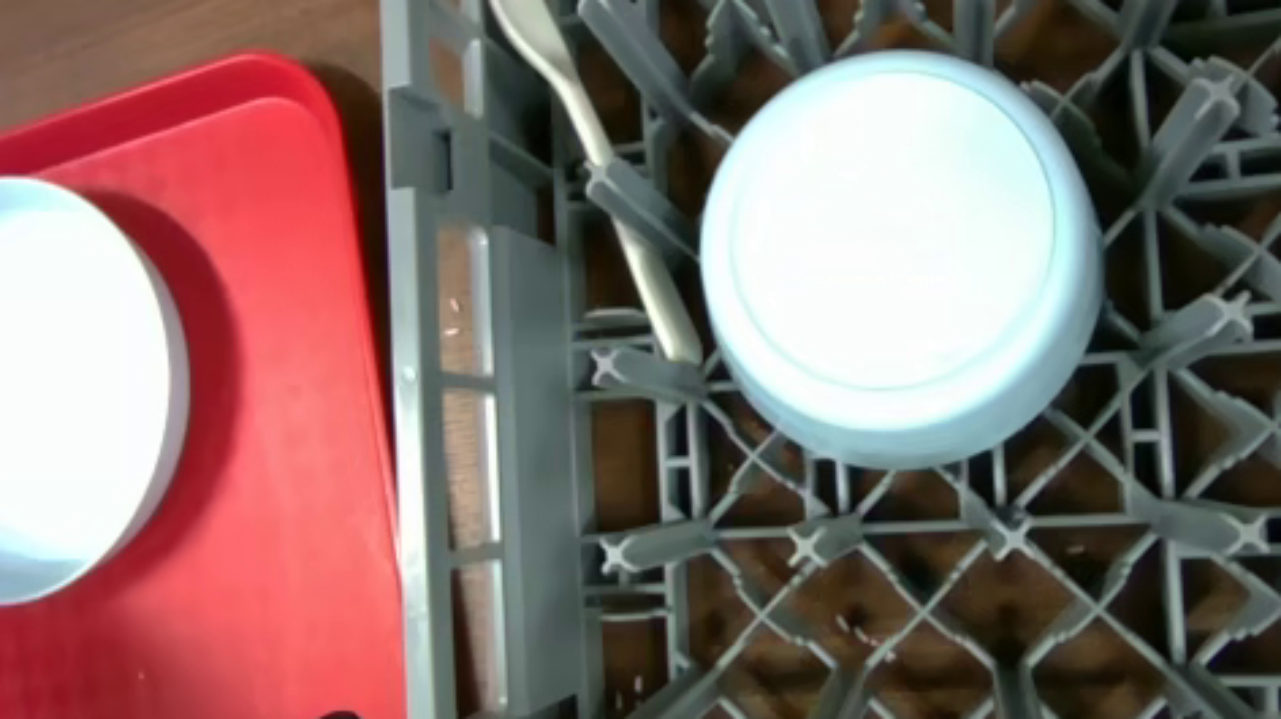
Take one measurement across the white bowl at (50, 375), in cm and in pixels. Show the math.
Physical span ≈ 17.4 cm
Edge pixels: (48, 185), (48, 592)
Span in pixels = 592 - 185 = 407 px
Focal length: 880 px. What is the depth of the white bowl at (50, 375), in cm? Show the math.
Depth = focal length · physical span / span in pixels = 880 · 17.4 / 407 = 37.6 cm
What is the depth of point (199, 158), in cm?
38.0
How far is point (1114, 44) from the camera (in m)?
0.290
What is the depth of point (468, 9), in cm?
27.5
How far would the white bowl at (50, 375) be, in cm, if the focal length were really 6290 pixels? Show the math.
Depth = focal length · physical span / span in pixels = 6290 · 17.4 / 407 = 268.9 cm
